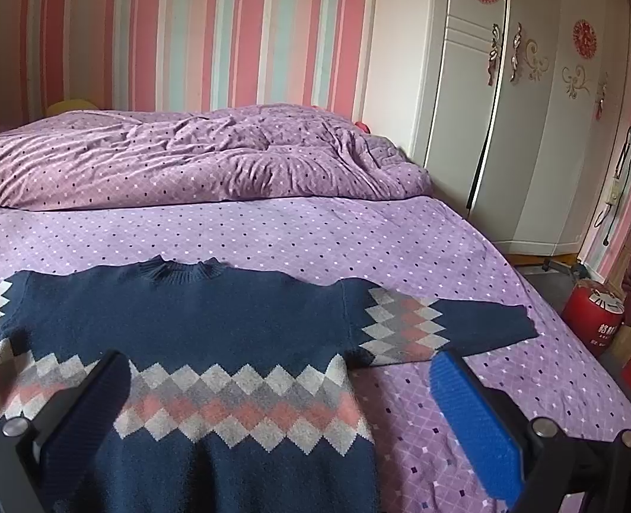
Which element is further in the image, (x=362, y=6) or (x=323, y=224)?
(x=362, y=6)

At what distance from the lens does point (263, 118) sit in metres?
1.214

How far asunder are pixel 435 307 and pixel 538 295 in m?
0.289

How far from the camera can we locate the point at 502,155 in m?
1.503

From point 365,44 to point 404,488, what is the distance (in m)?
1.929

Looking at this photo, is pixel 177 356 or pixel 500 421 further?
pixel 177 356

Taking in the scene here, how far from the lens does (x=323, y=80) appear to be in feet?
5.756

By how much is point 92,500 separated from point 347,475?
0.277 m

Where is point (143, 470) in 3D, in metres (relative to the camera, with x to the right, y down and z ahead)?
(-0.172, 0.227, 0.302)

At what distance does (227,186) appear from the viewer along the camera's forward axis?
968 millimetres

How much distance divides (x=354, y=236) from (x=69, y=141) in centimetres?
88.0

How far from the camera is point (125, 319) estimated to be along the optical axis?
52.8 cm

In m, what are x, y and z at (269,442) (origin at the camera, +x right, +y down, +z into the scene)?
(-0.048, 0.212, 0.375)

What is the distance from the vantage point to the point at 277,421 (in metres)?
0.408

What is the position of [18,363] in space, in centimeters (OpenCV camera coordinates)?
(-42.8, 16.5, 38.5)

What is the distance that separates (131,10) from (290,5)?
0.801 metres

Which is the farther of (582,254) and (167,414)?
(582,254)

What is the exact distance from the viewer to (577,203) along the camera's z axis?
179.0 cm

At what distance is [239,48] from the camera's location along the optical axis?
1.570 meters

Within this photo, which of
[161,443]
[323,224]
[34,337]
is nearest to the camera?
[161,443]

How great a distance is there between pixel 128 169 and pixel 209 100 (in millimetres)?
966

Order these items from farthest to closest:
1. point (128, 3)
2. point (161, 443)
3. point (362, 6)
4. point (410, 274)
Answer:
point (362, 6) > point (128, 3) > point (410, 274) > point (161, 443)

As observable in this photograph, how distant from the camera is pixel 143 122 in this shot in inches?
43.52
